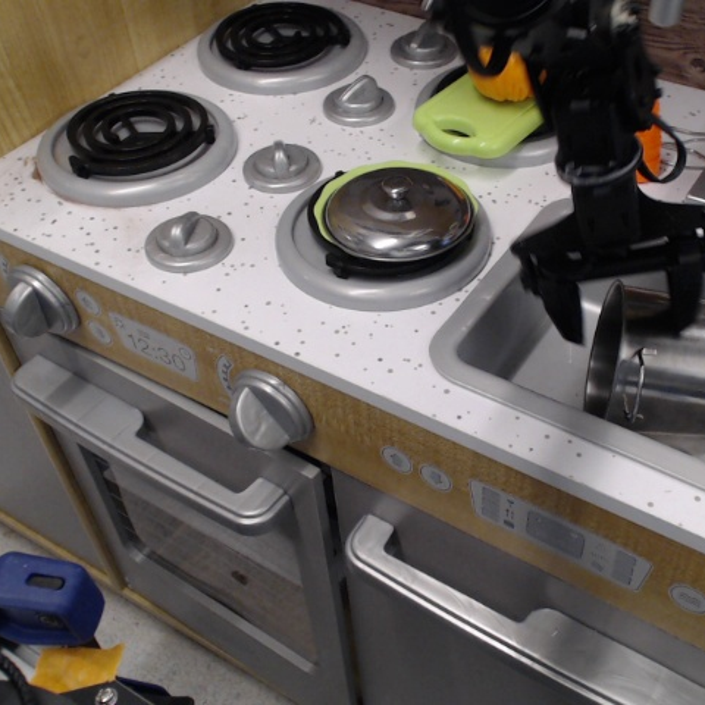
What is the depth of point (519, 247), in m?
0.459
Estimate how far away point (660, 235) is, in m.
0.440
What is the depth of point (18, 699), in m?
0.269
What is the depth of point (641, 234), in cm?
44.0
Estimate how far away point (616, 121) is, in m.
0.387
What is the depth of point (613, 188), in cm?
40.7
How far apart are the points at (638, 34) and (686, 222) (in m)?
0.105
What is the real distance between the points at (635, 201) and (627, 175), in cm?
2.2
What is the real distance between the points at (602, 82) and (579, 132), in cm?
2.5
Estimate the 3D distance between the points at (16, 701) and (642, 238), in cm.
32.7
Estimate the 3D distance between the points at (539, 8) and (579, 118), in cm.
10.2
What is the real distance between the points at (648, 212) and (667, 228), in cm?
1.6
